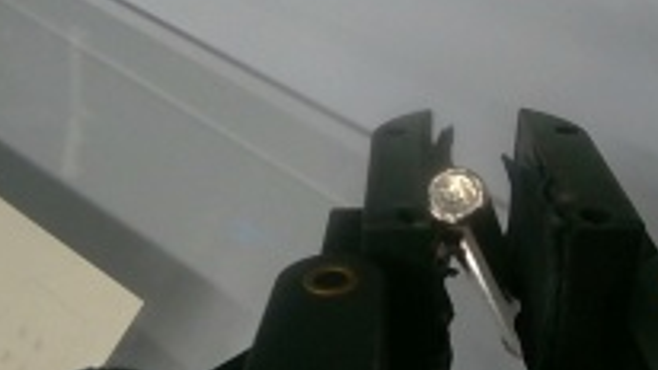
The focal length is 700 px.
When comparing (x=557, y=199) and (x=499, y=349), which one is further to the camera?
(x=499, y=349)

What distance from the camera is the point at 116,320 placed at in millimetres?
195

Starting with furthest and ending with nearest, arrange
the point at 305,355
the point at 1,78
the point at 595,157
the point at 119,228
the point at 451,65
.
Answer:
the point at 1,78 > the point at 119,228 > the point at 451,65 > the point at 595,157 > the point at 305,355

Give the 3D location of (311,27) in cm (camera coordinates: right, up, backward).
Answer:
(-0.5, 4.8, -20.8)

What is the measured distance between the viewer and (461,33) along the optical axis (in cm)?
18.5

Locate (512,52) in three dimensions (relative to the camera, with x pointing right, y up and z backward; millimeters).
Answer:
(48, 35, -176)

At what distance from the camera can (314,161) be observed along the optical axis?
0.618 ft

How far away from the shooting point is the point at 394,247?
0.256ft

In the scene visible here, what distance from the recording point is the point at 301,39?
20.8cm

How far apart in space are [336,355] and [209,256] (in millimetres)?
132

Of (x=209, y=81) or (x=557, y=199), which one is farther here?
(x=209, y=81)

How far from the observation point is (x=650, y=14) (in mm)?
163

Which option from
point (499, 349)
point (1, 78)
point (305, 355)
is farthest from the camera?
point (1, 78)

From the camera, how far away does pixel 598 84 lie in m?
0.162

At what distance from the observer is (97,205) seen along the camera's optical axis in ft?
0.703

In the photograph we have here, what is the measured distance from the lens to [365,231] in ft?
0.259

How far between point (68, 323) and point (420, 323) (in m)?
0.148

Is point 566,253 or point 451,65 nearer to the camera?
point 566,253

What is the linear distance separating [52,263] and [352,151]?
9.5 centimetres

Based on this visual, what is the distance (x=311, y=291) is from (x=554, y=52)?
12.3 cm

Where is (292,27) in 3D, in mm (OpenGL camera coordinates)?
(-11, 48, -212)

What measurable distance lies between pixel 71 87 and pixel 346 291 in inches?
7.69

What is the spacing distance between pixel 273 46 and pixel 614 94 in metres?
0.102
